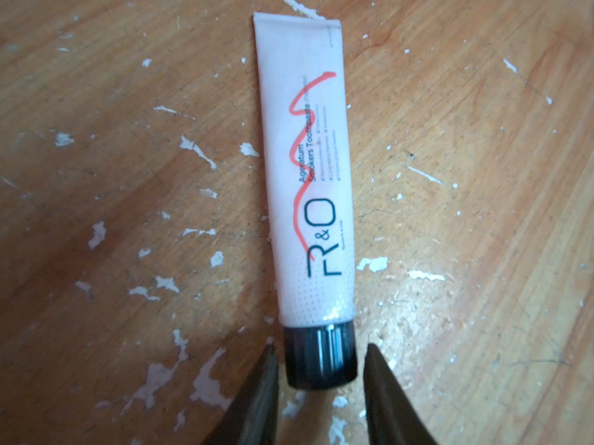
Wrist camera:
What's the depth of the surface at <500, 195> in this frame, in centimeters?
About 13.3 cm from the camera.
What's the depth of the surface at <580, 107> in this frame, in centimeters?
About 15.1 cm from the camera.
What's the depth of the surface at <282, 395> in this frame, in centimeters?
About 10.6 cm from the camera.
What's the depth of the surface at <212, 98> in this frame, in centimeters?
About 12.9 cm from the camera.
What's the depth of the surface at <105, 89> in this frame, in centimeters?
About 12.5 cm from the camera.
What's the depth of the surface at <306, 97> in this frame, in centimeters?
About 11.4 cm from the camera.
